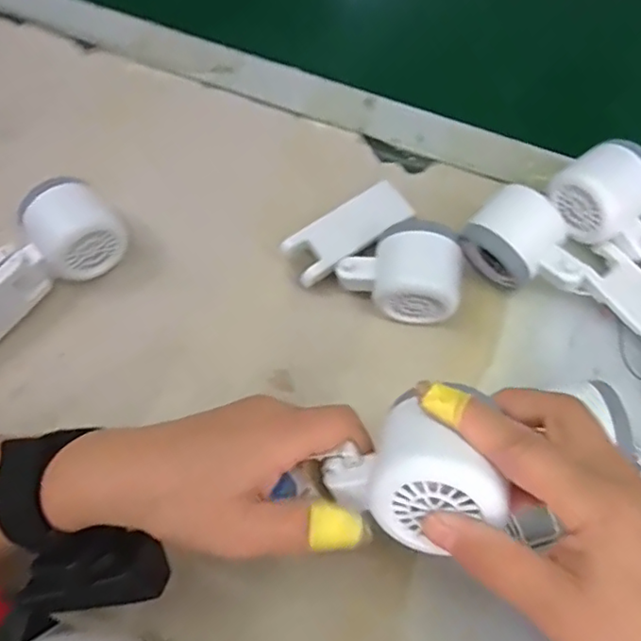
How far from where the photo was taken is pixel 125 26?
53.2 cm

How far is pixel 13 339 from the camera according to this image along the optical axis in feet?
1.463

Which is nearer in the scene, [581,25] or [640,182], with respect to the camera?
[640,182]

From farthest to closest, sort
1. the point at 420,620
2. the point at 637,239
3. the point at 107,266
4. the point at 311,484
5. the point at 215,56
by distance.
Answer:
1. the point at 215,56
2. the point at 107,266
3. the point at 637,239
4. the point at 420,620
5. the point at 311,484

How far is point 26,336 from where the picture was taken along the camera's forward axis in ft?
1.471

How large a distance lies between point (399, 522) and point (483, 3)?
55.8cm

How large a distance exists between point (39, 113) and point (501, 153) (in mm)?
386

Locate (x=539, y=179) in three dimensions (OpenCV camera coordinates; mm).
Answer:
(170, -109, 453)

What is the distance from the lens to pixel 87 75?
528 millimetres

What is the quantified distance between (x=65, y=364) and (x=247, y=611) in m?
0.210

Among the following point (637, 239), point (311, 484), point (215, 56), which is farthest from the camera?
point (215, 56)

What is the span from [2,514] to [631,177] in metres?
0.418

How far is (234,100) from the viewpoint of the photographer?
0.508 m

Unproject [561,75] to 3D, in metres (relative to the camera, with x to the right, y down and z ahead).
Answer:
(0.238, -0.241, 0.577)

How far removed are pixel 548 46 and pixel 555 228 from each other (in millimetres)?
286

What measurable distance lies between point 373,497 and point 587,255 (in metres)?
0.267

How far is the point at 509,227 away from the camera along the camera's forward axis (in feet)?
1.311

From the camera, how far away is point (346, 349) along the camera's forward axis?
42.6 centimetres

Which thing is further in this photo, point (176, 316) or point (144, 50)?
point (144, 50)

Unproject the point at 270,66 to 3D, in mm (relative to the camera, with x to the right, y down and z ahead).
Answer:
(-41, -214, 508)

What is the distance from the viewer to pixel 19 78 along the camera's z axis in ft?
1.732

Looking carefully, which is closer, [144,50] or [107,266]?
[107,266]

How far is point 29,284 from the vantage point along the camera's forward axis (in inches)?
17.08
